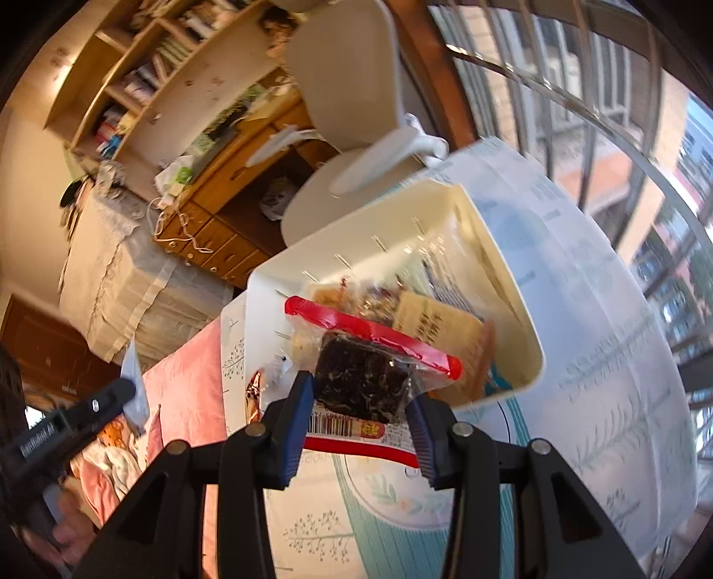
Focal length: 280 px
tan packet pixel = x=439, y=330
